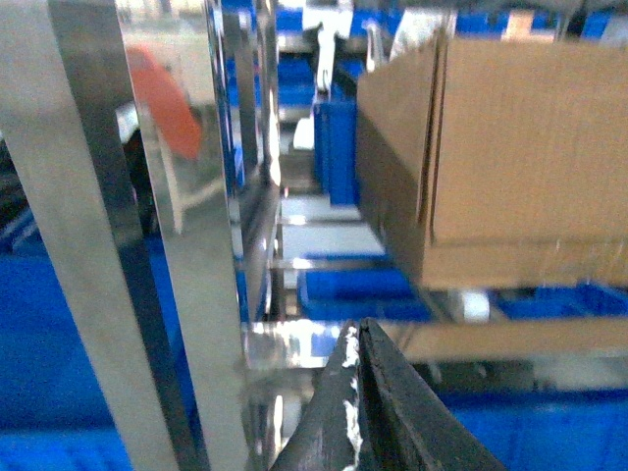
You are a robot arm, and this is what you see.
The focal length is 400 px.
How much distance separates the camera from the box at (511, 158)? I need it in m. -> 0.306 m
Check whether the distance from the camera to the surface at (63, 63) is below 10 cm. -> No
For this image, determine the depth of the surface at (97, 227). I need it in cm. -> 21.1 cm
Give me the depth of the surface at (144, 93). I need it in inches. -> 7.3 in
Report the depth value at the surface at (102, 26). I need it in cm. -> 18.6 cm
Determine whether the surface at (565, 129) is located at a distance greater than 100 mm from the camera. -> Yes
